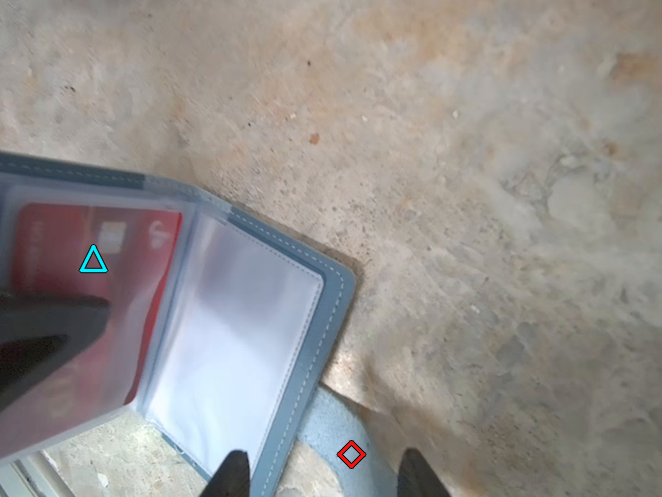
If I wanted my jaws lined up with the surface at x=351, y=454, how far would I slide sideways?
right by 1.3 cm

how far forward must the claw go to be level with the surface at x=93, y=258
4.7 cm

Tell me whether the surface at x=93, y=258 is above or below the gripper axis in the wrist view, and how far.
up by 3.4 cm

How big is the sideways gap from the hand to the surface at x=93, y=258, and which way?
left by 7.0 cm

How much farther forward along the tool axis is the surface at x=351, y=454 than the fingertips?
2.2 cm

